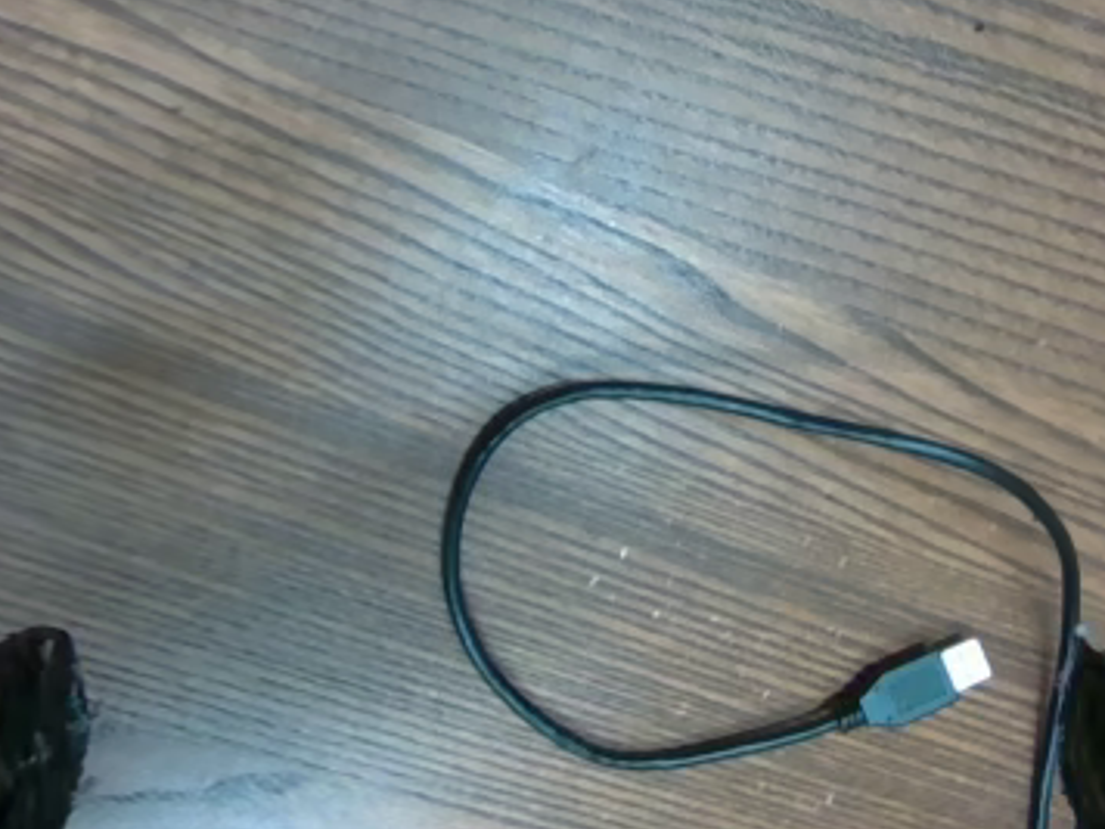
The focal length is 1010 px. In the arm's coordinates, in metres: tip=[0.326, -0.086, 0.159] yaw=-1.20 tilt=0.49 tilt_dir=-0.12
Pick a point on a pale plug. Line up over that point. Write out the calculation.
Pale plug: at (929, 678)
Where the gripper would land: (423, 447)
Error right in the picture ≈ 0.144 m
Error up in the picture ≈ -0.070 m
Picture right, in the arm's axes = (cos(yaw), sin(yaw)) = (cos(-1.20), sin(-1.20)) = (0.362, -0.932)
Picture up, in the arm's axes = (-sin(yaw), cos(yaw)) = (0.932, 0.362)
Move = error right · picture right + error up · picture up = 0.144 · (0.362, -0.932) + (-0.070) · (0.932, 0.362) = (-0.013, -0.160) m
Goal = tip + move = (0.326, -0.086) + (-0.013, -0.160) = (0.313, -0.246) m
Distance to move = √((-0.013)² + (-0.160)²) = 0.161 m
Already lined up (within 0.02 m)? 0.161 ≥ 0.02, so no
